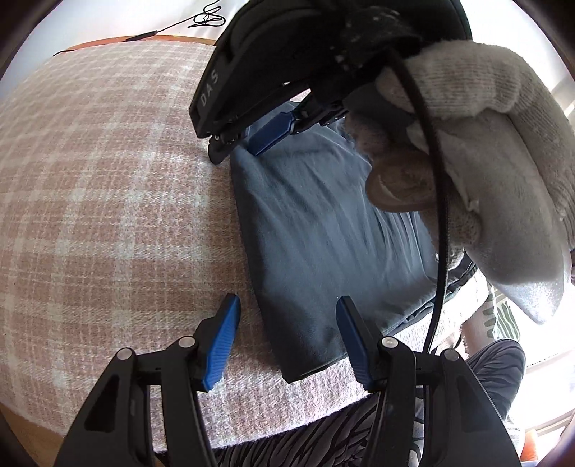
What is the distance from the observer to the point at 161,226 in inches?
5.61

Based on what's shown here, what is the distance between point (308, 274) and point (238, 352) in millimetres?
77

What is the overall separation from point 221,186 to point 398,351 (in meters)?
0.171

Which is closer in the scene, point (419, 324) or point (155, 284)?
point (155, 284)

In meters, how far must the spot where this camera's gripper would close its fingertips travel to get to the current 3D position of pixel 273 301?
0.015

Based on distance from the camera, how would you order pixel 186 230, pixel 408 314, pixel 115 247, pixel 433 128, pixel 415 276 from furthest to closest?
pixel 415 276 > pixel 408 314 > pixel 186 230 > pixel 115 247 > pixel 433 128

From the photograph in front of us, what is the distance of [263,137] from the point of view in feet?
0.549

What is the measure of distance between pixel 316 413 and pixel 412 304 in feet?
0.480

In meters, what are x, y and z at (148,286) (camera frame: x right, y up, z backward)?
(-0.088, -0.028, -0.123)

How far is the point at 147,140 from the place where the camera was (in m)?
0.161

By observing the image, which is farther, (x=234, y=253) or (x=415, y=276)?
(x=415, y=276)

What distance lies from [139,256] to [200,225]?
0.051 meters

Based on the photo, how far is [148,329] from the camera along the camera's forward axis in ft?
0.367

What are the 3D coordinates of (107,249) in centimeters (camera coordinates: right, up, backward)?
(-12.1, -0.4, -11.6)

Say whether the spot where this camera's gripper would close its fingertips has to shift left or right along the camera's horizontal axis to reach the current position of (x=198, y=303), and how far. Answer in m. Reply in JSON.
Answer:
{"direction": "left", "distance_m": 0.057}

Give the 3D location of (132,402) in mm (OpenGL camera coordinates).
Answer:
(-47, -49, -43)

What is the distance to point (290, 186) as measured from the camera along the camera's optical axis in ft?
0.626

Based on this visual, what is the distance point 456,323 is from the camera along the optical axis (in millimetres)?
292

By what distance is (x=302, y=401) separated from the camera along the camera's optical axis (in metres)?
0.134

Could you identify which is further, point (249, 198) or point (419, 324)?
point (419, 324)

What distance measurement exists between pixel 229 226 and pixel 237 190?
29mm

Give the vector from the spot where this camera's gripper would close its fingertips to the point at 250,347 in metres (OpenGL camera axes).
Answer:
(-0.024, -0.034, -0.006)

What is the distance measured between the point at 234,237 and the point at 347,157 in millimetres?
179

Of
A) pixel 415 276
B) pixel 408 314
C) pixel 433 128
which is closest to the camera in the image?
pixel 433 128

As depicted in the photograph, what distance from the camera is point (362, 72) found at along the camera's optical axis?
2.52 inches

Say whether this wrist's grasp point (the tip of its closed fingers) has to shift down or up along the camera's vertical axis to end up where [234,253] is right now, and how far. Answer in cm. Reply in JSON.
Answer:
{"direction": "up", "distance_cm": 2.7}

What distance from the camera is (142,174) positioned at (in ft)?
0.487
